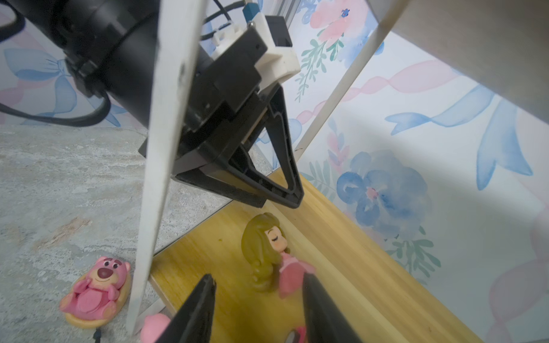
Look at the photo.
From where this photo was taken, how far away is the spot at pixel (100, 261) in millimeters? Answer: 213
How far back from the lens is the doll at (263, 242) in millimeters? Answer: 141
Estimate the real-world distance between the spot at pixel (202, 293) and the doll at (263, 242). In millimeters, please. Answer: 72
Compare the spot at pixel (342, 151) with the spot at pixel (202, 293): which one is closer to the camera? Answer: spot at pixel (202, 293)
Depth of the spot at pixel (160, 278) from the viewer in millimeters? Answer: 121
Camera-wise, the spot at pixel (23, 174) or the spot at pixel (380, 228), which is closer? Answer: spot at pixel (23, 174)
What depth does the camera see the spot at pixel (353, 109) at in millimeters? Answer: 407
